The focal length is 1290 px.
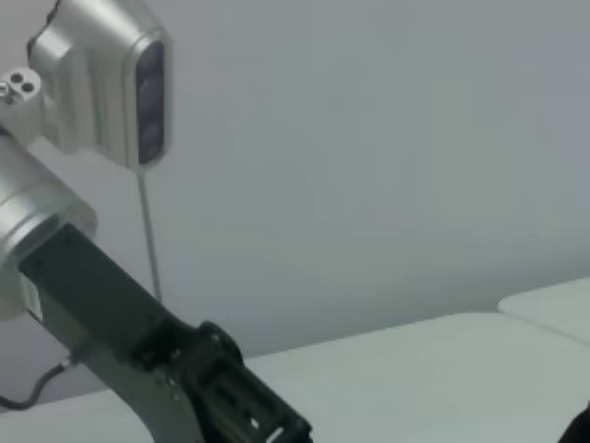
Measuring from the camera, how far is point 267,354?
83.5 centimetres

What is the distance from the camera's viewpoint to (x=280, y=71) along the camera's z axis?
0.855 m

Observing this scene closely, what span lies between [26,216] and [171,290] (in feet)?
1.208

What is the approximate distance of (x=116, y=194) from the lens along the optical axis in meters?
0.834

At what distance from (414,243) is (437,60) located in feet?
0.418

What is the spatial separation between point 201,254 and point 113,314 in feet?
1.260

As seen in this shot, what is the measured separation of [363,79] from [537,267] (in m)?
0.198

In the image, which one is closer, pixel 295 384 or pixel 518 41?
pixel 295 384

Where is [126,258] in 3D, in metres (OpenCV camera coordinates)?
(-0.109, 0.024, 0.843)

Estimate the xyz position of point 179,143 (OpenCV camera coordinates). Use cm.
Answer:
(-7.4, -5.0, 84.2)

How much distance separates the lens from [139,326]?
0.471 m

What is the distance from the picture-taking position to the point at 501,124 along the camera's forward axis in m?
0.915

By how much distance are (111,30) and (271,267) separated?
1.212 feet

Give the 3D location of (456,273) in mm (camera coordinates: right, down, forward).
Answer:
(117, 37, 924)

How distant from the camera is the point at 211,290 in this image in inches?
34.05

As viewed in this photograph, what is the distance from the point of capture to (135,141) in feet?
1.798

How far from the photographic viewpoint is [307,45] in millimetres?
858

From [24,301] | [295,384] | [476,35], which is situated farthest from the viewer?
[476,35]

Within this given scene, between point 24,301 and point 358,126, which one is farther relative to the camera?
point 358,126

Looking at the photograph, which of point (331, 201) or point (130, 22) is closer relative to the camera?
point (130, 22)

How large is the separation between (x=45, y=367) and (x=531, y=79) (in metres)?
0.389

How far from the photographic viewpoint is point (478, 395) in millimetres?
706

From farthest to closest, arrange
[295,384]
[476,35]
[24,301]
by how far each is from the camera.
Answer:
[476,35], [295,384], [24,301]
